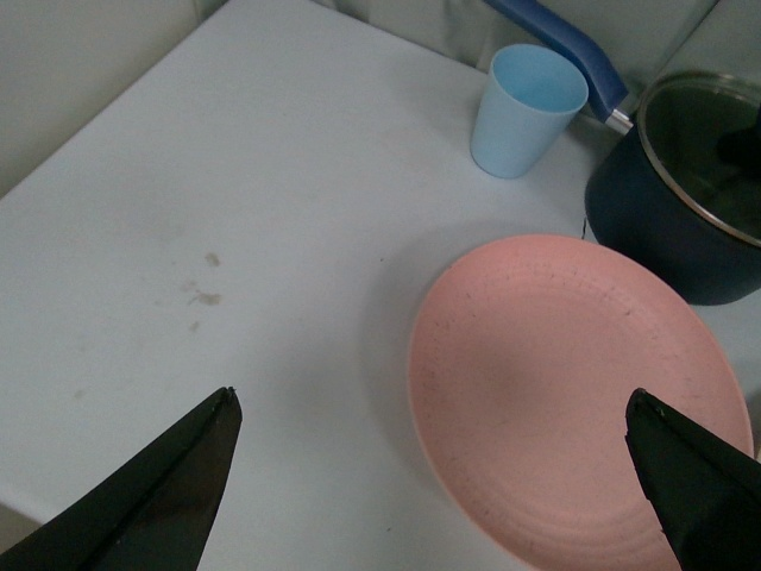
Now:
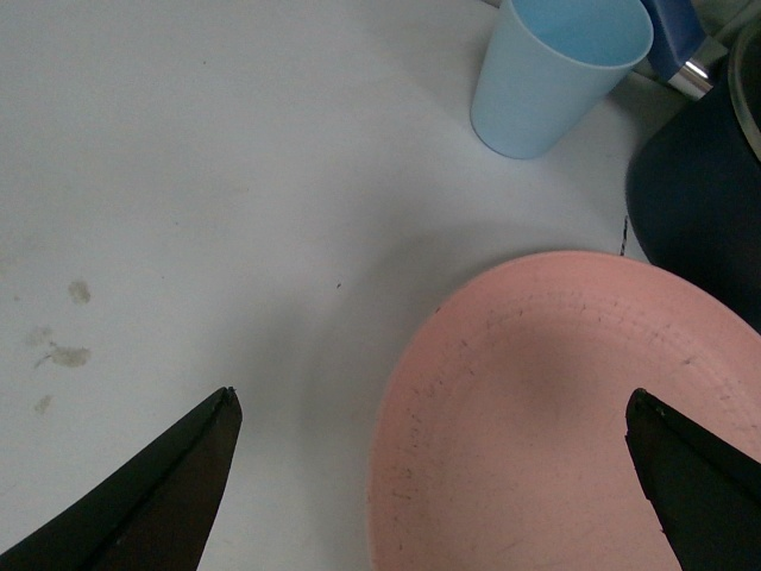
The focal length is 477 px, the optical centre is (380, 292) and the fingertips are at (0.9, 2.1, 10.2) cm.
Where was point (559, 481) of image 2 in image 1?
[535, 385]
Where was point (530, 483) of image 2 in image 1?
[516, 385]
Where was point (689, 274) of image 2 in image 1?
[629, 254]
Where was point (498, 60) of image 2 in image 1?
[487, 110]
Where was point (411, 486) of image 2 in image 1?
[435, 382]
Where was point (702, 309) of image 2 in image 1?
[635, 275]
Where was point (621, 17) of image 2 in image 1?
[565, 80]
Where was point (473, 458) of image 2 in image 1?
[476, 369]
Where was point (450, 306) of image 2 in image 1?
[457, 267]
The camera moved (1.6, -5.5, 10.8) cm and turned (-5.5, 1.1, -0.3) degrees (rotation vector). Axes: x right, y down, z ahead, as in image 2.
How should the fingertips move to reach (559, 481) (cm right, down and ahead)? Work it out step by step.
In image 1: (535, 385)
Lens distortion: small
Without the rotation = (535, 385) rotated by (5.5, -1.1, 0.3) degrees = (522, 339)
Disparity in y = 339 − 481 = -142 px
Pixels from centre = 339 − 292 = 47 px
Depth = (focal length × move down − pixels from centre × move ahead) ÷ disparity = (477 × (-5.5) − 47 × 10.8) ÷ (-142) = (-2623.5 − 507.6) ÷ (-142) = -3131.1 ÷ (-142) = 22.1 cm
Right of the camera = (x − centre x) × depth ÷ focal length = (559 − 380) × 22.1 ÷ 477 = 8.3 cm
Down from the camera = (y − centre y) × depth ÷ focal length = (481 − 292) × 22.1 ÷ 477 = 8.8 cm
Offset = (right, down, depth) − fingertips = (8.3, 8.8, 22.1) − (0.9, 2.1, 10.2) = (7.4, 6.7, 11.9) cm
Between the fingers? no
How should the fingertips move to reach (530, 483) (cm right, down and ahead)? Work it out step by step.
In image 1: (516, 385)
Lens distortion: small
Without the rotation = (516, 385) rotated by (5.5, -1.1, 0.3) degrees = (504, 339)
Disparity in y = 339 − 483 = -144 px
Pixels from centre = 339 − 292 = 47 px
Depth = (focal length × move down − pixels from centre × move ahead) ÷ disparity = (477 × (-5.5) − 47 × 10.8) ÷ (-144) = (-2623.5 − 507.6) ÷ (-144) = -3131.1 ÷ (-144) = 21.7 cm
Right of the camera = (x − centre x) × depth ÷ focal length = (530 − 380) × 21.7 ÷ 477 = 6.8 cm
Down from the camera = (y − centre y) × depth ÷ focal length = (483 − 292) × 21.7 ÷ 477 = 8.7 cm
Offset = (right, down, depth) − fingertips = (6.8, 8.7, 21.7) − (0.9, 2.1, 10.2) = (5.9, 6.6, 11.5) cm
Between the fingers? no
